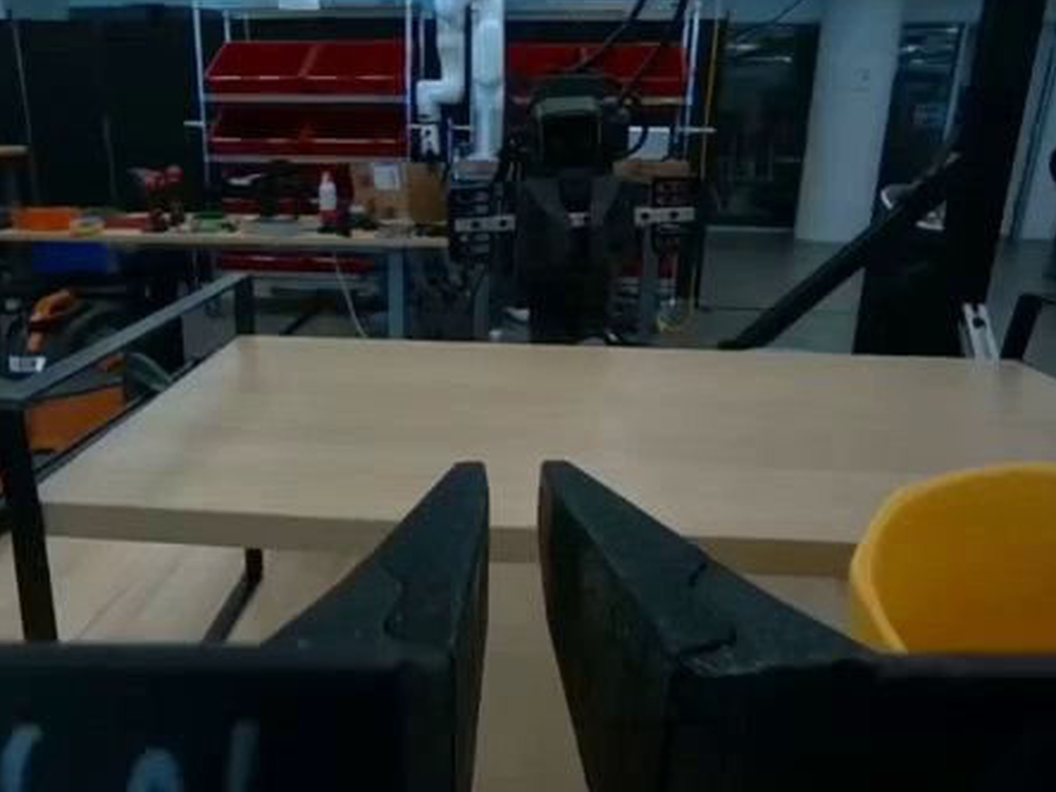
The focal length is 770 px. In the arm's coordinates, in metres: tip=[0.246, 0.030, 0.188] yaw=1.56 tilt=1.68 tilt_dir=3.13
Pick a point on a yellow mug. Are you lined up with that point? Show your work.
Yellow mug: at (1035, 590)
Going straight down, the gripper lands: below the image
Offset right in the image ≈ 0.112 m
Offset up in the image ≈ 0.042 m
Image right, in the arm's axes = (cos(yaw), sin(yaw)) = (cos(1.56), sin(1.56)) = (0.011, 1.000)
Image up, in the arm's axes = (-sin(yaw), cos(yaw)) = (-1.000, 0.011)
Move = offset right * image right + offset up * image up = 0.112 * (0.011, 1.000) + 0.042 * (-1.000, 0.011) = (-0.041, 0.112) m
Goal = tip + move = (0.246, 0.030) + (-0.041, 0.112) = (0.205, 0.142) m
Length of the move = sqrt((-0.041)^2 + 0.112^2) = 0.119 m
Lined up (within 0.02 m)? 0.119 >= 0.02, so no
